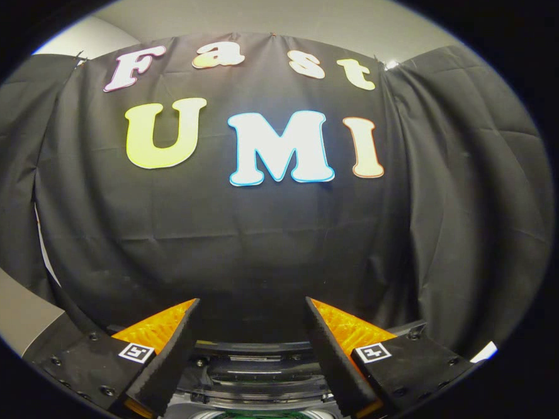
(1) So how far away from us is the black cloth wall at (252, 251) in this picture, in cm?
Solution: 67.9 centimetres
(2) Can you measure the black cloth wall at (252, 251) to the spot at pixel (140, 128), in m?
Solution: 0.680 metres
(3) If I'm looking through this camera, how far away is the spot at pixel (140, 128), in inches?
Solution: 23.1 inches
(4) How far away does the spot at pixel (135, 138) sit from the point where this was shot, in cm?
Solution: 58.5 centimetres
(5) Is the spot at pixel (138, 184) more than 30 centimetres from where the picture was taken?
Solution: yes
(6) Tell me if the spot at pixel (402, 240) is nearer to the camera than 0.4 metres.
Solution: no
